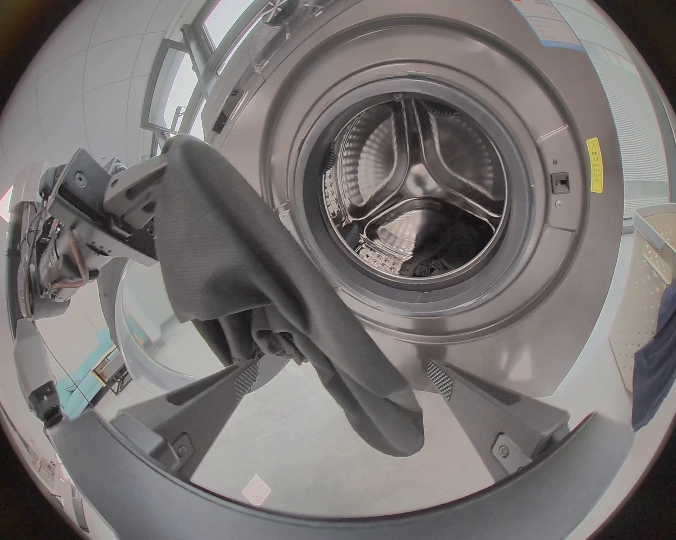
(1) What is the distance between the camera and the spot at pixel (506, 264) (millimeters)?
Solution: The camera is 165 millimeters from the spot at pixel (506, 264).
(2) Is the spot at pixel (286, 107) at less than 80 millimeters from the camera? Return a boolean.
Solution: False
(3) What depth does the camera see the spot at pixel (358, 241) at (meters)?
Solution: I'd estimate 0.590 meters.
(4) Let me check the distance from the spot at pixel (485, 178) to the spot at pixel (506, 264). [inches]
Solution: Approximately 12.4 inches.
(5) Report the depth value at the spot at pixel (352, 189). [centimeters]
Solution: I'd say 53.6 centimeters.
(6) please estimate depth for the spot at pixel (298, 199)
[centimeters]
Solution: 26.8 centimeters or so.
